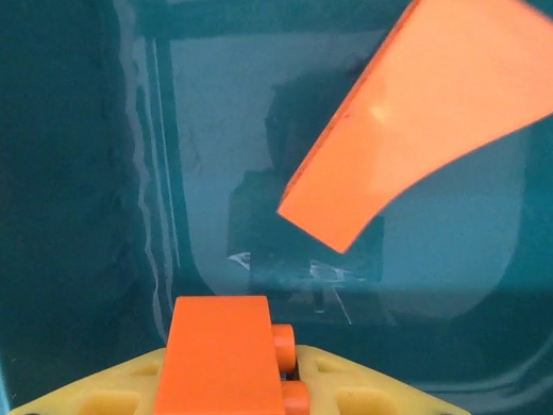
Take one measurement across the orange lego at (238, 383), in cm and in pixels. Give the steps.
True span ≈ 2.4 cm
Edge pixels: (160, 383), (302, 383)
Apparent span = 302 - 160 = 142 px
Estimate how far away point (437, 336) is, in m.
0.133
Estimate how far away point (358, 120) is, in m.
0.092
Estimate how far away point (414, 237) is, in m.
0.127
